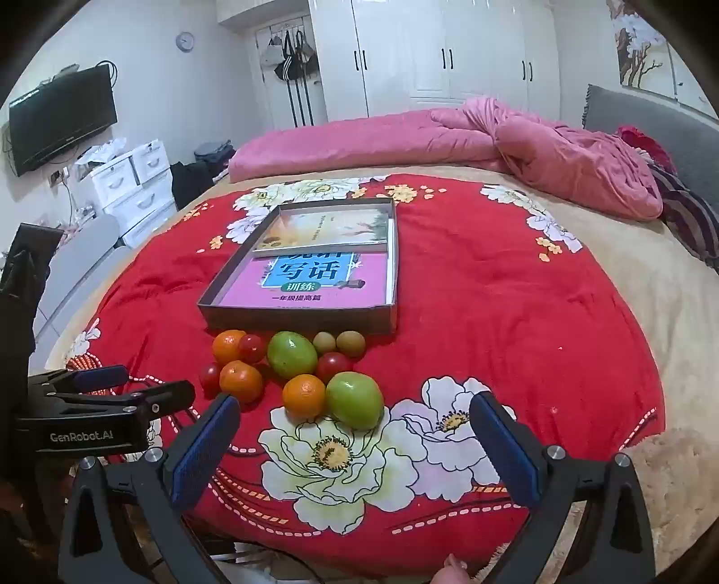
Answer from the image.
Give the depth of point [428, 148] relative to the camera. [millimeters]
It's 696 mm away.

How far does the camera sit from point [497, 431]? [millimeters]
Depth: 82 mm.

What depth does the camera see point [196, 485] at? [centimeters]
6.2 cm.

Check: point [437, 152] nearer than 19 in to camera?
no

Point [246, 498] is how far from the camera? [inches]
Maybe 6.9 in.

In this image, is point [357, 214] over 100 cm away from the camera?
no

